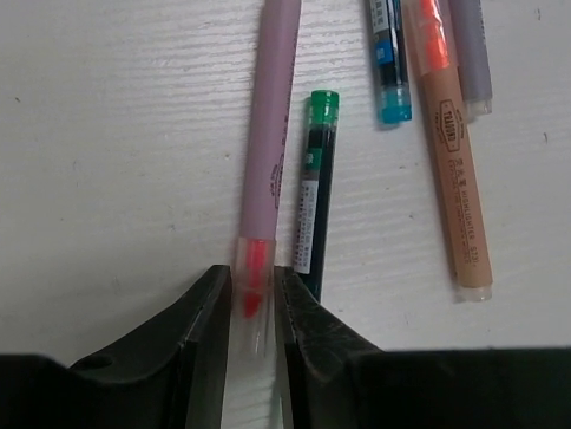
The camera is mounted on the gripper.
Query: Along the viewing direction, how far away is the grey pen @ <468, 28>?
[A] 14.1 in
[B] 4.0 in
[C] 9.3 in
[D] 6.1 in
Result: D
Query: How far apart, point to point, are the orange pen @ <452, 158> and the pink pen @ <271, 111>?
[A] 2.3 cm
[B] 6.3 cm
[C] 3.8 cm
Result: B
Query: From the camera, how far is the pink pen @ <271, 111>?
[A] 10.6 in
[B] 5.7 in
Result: B
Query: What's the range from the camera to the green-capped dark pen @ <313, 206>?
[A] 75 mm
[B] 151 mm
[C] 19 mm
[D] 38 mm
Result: B
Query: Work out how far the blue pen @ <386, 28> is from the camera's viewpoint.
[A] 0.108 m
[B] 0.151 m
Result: B
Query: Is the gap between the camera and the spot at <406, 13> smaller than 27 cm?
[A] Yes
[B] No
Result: A
